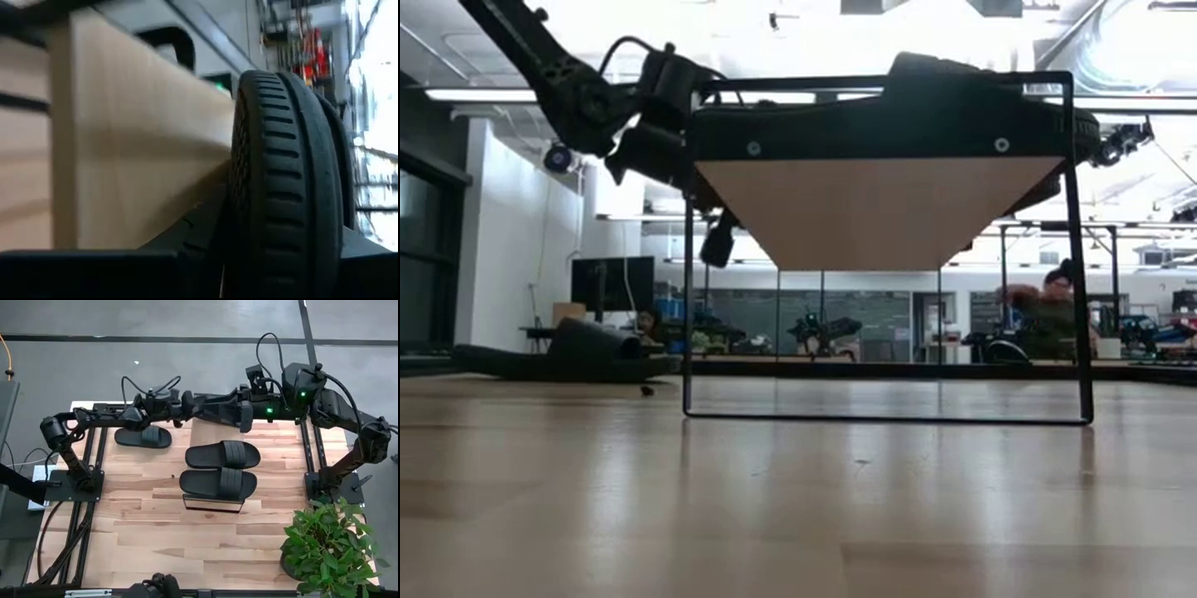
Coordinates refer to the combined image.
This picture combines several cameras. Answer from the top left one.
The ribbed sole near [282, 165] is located 5.0 centimeters from the end effector's fingertips.
